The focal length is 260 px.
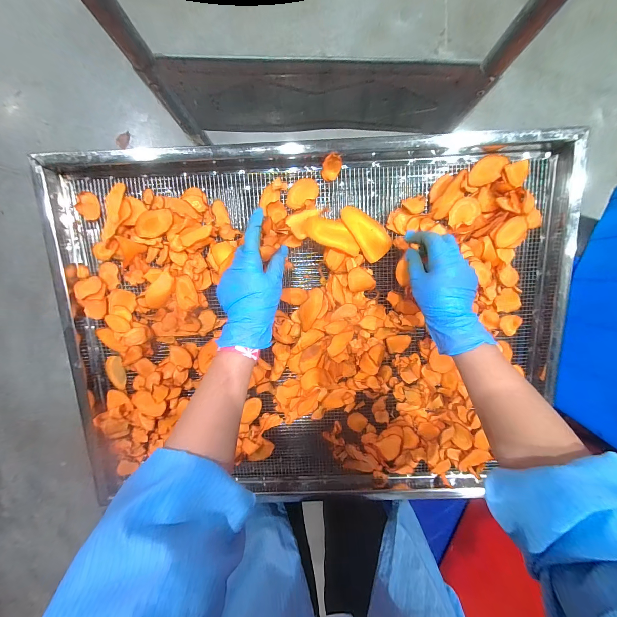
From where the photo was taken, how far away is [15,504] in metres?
1.023

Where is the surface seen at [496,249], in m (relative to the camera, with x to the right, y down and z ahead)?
(0.288, -0.091, 0.401)

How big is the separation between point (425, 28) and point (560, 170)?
78.5 centimetres

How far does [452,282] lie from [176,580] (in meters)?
0.373

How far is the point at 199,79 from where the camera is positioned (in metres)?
0.338

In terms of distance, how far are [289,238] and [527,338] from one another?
440mm

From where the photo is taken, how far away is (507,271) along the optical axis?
41.9cm

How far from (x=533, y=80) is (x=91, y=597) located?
1507 mm

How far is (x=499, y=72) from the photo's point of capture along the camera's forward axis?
0.301m

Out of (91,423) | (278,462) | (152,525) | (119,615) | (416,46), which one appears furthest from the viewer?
(416,46)

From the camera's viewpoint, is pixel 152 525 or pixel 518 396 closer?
pixel 152 525

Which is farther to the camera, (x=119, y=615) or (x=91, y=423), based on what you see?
(x=91, y=423)

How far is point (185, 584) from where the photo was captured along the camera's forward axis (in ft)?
0.605

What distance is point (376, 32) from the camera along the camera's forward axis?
82.1 cm

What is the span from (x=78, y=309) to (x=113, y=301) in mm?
61

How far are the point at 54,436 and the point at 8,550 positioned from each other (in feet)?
1.764

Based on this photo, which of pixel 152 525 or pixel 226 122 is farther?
pixel 226 122

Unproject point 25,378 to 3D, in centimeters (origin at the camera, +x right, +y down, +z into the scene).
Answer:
(-98.7, 24.6, 91.5)

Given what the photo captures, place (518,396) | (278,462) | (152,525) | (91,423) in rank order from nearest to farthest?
(152,525) < (518,396) < (91,423) < (278,462)

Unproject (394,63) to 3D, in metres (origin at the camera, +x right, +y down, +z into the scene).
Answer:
(0.102, -0.292, 0.312)

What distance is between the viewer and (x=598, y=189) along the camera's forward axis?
937mm

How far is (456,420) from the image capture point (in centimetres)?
44.9

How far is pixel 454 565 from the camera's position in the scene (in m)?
0.928
